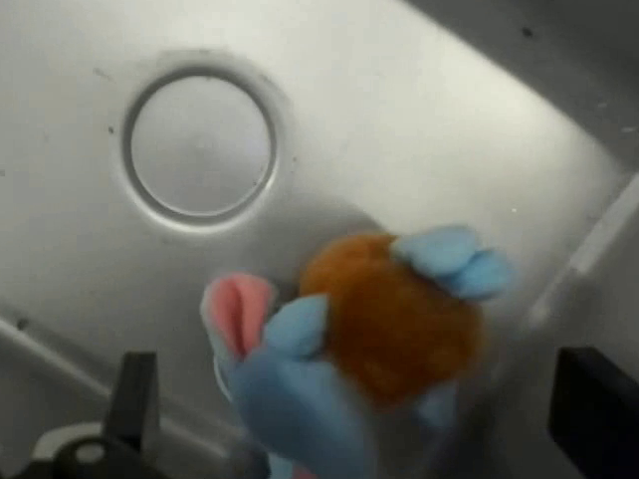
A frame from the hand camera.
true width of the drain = 4 centimetres
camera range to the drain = 20 centimetres
